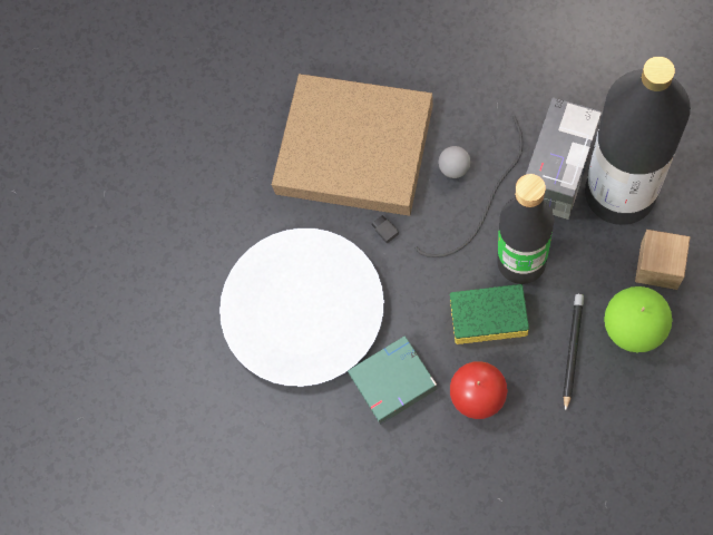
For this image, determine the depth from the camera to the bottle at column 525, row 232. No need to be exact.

1.2 m

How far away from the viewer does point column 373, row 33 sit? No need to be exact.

1.5 m

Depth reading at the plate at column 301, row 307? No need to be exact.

1.4 m

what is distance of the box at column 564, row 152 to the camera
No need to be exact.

1.4 m

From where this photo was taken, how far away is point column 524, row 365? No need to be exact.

1.3 m

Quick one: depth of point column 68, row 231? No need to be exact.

1.5 m

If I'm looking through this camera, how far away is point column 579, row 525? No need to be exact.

1.3 m

